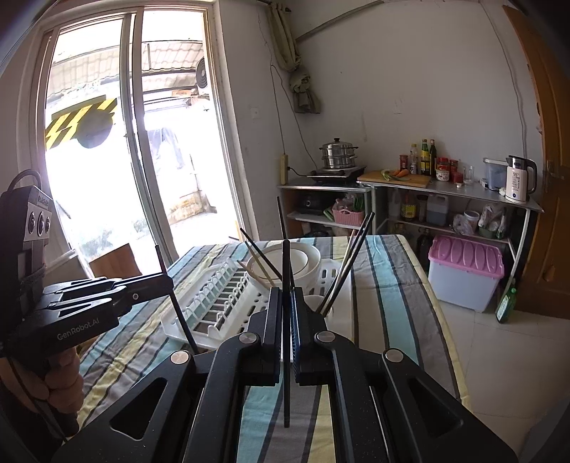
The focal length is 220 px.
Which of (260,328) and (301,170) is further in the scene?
(301,170)

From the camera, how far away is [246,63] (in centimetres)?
121.0

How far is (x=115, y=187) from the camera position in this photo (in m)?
0.996

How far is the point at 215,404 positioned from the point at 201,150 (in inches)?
136.13

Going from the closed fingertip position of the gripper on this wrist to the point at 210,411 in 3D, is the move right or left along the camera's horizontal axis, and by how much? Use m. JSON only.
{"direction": "left", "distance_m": 0.020}

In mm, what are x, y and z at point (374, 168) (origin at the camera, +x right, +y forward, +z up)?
(721, 1574, 563)

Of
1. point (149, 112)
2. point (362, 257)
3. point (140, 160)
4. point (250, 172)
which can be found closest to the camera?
point (362, 257)

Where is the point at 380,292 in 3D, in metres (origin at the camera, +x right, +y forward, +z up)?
(0.202, 0.414, -0.112)

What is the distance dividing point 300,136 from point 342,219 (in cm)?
83.3

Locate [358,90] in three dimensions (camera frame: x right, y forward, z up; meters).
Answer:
(0.593, 1.367, 1.176)

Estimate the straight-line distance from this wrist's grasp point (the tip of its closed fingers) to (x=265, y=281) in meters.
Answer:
0.270

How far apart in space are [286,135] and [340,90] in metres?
0.618

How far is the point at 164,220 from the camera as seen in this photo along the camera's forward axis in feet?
3.959

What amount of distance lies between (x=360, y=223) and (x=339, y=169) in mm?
406

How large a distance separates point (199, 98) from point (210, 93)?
1.868m

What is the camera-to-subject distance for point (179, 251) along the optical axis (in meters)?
1.326

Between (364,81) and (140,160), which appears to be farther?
(364,81)

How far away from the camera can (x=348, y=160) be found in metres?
1.437

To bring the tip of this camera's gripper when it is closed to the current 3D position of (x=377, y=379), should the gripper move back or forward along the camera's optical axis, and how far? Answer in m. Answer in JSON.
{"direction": "back", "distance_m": 0.069}

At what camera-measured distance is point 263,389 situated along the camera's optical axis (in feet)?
0.869

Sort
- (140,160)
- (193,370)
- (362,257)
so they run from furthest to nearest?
(140,160), (362,257), (193,370)

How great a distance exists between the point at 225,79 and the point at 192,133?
196.3 centimetres

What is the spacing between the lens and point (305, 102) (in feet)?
5.270

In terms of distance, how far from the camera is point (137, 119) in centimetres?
92.7

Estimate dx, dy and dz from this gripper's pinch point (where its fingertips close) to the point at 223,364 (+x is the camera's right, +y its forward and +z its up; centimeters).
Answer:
(-2.1, -6.8, -0.5)

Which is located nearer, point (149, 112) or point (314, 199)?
point (314, 199)

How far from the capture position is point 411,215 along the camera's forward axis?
1382 millimetres
